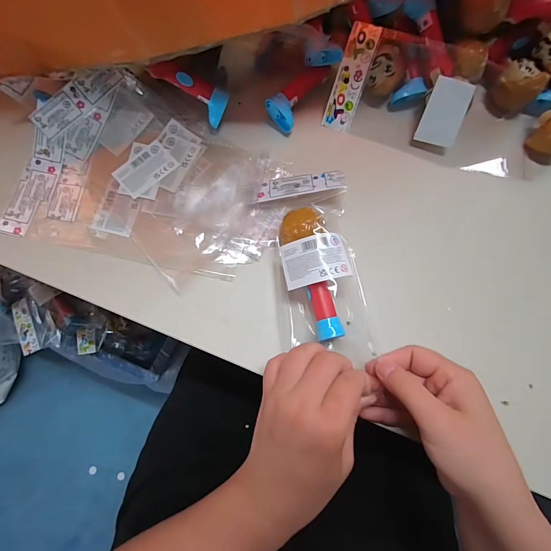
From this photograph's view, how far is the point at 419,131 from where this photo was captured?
33.4 centimetres

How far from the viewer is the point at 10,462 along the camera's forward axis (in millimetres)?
942

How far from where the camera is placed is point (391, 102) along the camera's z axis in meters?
0.354

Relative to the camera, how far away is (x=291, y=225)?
280mm

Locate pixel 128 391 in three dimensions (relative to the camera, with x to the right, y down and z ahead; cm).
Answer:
(-43.1, 34.2, 91.9)

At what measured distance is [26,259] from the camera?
0.299 m

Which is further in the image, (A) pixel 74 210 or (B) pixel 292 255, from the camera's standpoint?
(A) pixel 74 210

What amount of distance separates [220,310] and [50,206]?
20.1cm

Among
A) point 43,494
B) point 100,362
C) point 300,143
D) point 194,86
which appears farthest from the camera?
point 43,494

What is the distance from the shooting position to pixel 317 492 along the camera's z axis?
209mm

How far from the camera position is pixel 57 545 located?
886 mm

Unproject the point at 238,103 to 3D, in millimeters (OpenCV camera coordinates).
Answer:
(-41, -193, 352)

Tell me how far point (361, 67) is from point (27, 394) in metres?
1.191

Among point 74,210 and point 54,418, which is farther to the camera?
point 54,418

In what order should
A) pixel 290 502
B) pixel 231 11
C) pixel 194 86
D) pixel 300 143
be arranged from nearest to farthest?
pixel 290 502 → pixel 231 11 → pixel 194 86 → pixel 300 143

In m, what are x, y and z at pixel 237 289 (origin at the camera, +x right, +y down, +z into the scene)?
(-0.037, 0.014, 0.305)

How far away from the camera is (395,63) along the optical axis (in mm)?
328

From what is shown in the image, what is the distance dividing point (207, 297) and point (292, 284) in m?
0.087

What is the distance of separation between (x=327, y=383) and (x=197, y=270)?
16.0 centimetres

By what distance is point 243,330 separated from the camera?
0.296 metres

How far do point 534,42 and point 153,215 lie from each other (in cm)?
43.4

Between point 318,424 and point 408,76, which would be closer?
point 318,424

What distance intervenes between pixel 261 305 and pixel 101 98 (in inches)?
10.47
